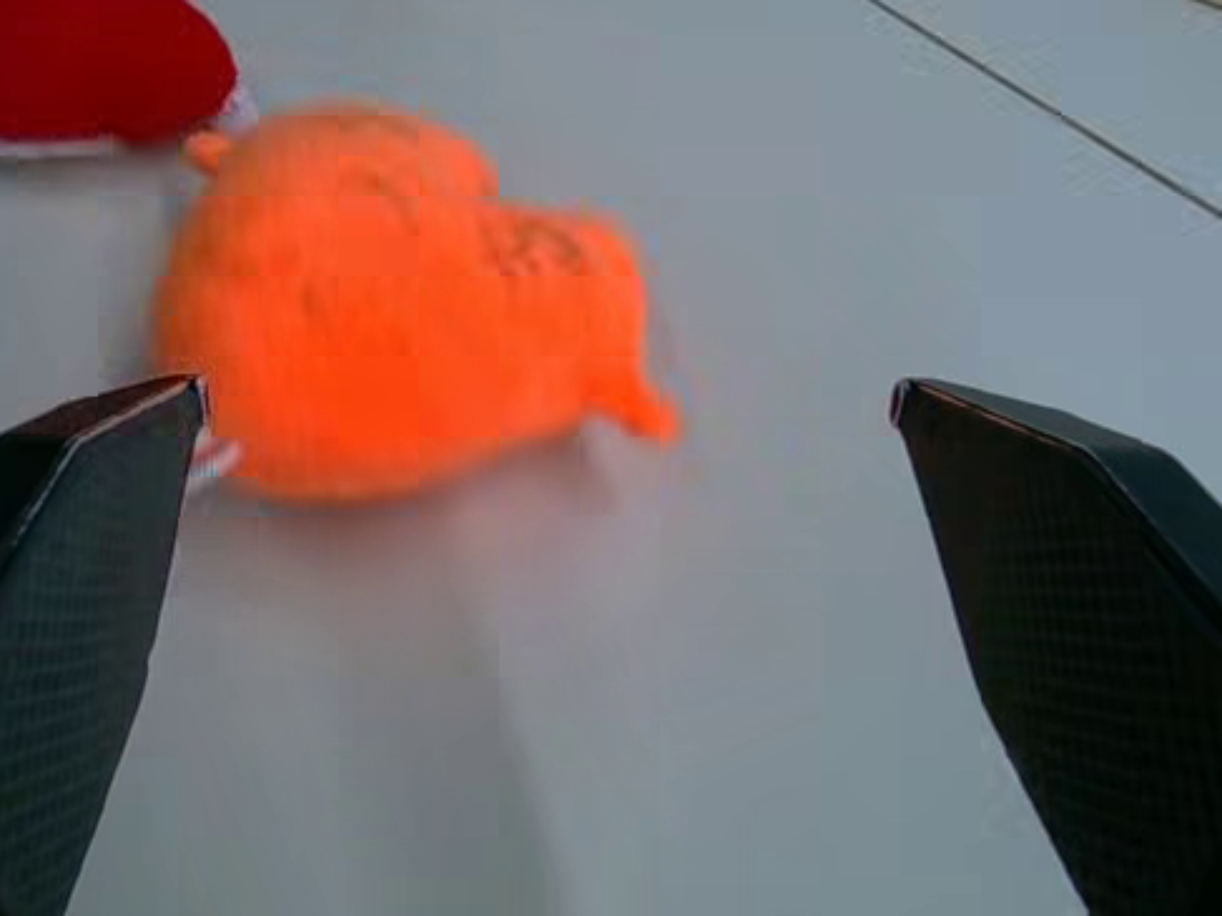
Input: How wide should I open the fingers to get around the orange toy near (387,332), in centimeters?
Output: 9.0 centimeters
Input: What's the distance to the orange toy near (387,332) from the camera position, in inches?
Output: 6.2 inches
